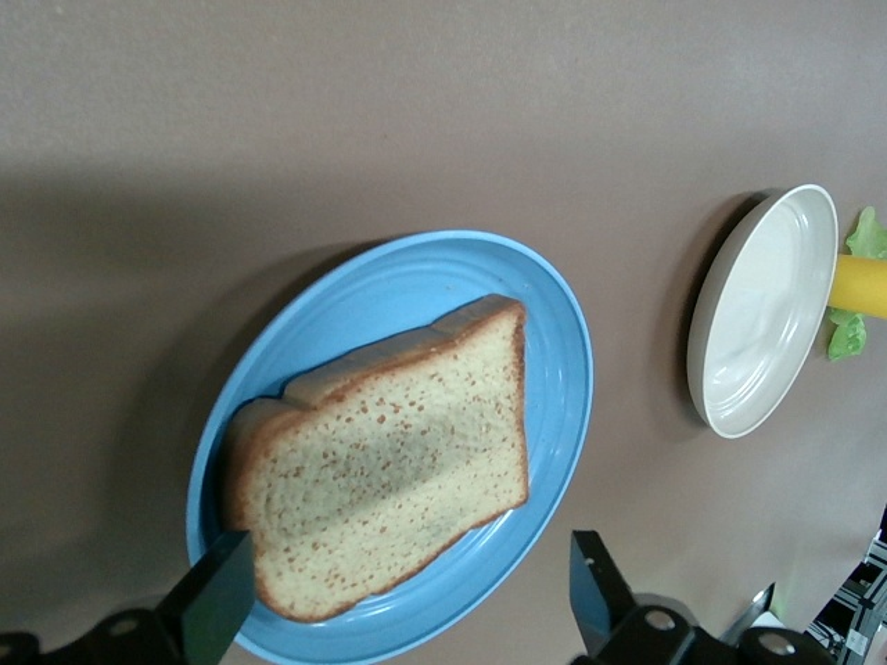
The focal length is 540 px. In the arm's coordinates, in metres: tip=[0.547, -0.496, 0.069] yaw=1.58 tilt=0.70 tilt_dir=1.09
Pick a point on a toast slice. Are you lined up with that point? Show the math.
Toast slice: at (390, 450)
Where the gripper would land if lowered vertically: (338, 462)
Offset right in the image ≈ 0.022 m
Offset up in the image ≈ -0.004 m
Image right, in the arm's axes = (cos(yaw), sin(yaw)) = (cos(1.58), sin(1.58)) = (-0.009, 1.000)
Image up, in the arm's axes = (-sin(yaw), cos(yaw)) = (-1.000, -0.009)
Move = offset right × image right + offset up × image up = 0.022 × (-0.009, 1.000) + (-0.004) × (-1.000, -0.009) = (0.004, 0.022) m
Target = tip + move = (0.547, -0.496) + (0.004, 0.022) = (0.551, -0.474) m
Length of the move = √(0.004² + 0.022²) = 0.022 m
Lined up (within 0.02 m)? 0.022 ≥ 0.02, so no
